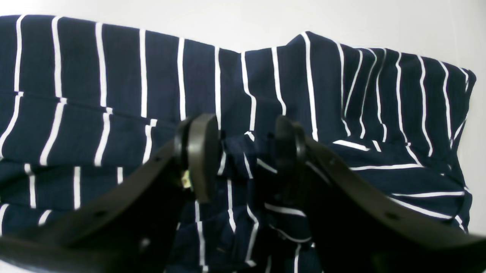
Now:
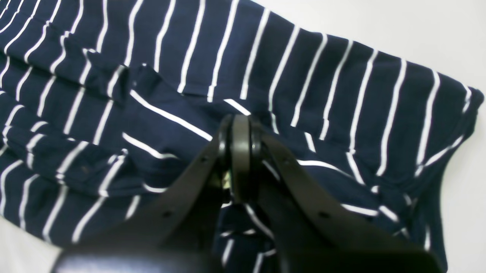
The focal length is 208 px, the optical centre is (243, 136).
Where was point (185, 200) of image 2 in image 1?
on the gripper
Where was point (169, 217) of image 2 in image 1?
on the gripper
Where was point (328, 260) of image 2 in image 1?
on the gripper
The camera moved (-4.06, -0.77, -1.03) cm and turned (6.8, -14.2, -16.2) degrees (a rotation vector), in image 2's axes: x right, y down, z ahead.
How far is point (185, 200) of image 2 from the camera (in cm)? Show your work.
Match in image 1: it moves with the camera, so can't triangulate
Depth ≈ 6.3 cm
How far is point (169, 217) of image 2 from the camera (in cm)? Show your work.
Match in image 1: it moves with the camera, so can't triangulate
Depth ≈ 5.7 cm
